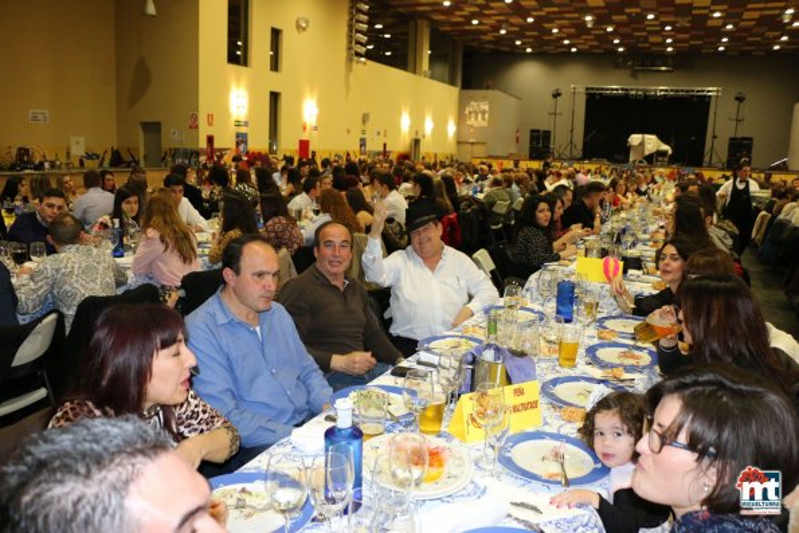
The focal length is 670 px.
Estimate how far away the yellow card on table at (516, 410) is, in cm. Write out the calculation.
Edge pixels: (448, 423), (541, 405)
True size ≈ 28.5 cm
Size in pixels = √((541 - 448)² + (423 - 405)²) = 95 px
Distance from the camera = focal length × true size / size in pixels = 670 × 28.5 / 95 = 201.0 cm
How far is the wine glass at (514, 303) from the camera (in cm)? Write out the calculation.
Edge pixels: (514, 280), (511, 319)
True size ≈ 21.0 cm
Size in pixels = √((514 - 511)² + (319 - 280)²) = 39 px
Distance from the camera = focal length × true size / size in pixels = 670 × 21.0 / 39 = 360.8 cm
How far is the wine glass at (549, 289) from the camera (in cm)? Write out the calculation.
Edge pixels: (550, 267), (543, 306)
True size ≈ 22.8 cm
Size in pixels = √((550 - 543)² + (306 - 267)²) = 40 px
Distance from the camera = focal length × true size / size in pixels = 670 × 22.8 / 40 = 381.9 cm
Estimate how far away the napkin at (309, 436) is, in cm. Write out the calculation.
Edge pixels: (289, 438), (324, 438)
True size ≈ 9.8 cm
Size in pixels = 324 - 289 = 35 px
Distance from the camera = focal length × true size / size in pixels = 670 × 9.8 / 35 = 187.6 cm
